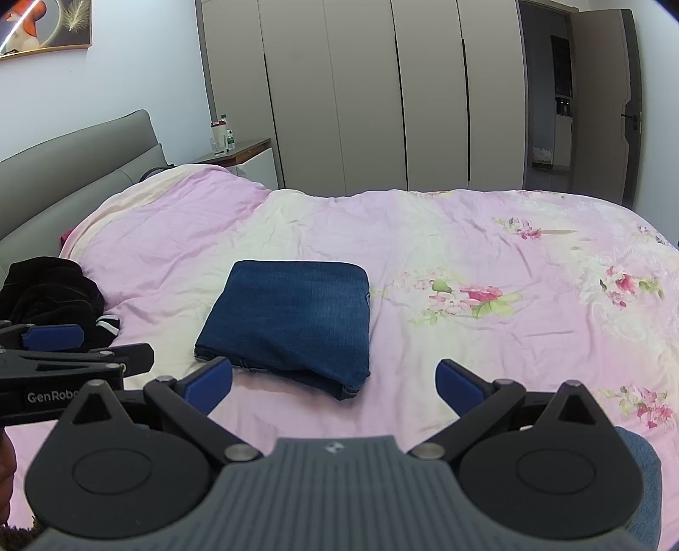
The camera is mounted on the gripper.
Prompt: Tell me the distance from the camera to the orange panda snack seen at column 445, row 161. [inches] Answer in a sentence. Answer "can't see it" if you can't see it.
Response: can't see it

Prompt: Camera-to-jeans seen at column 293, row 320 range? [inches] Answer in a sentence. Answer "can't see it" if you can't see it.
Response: That's 18.8 inches.

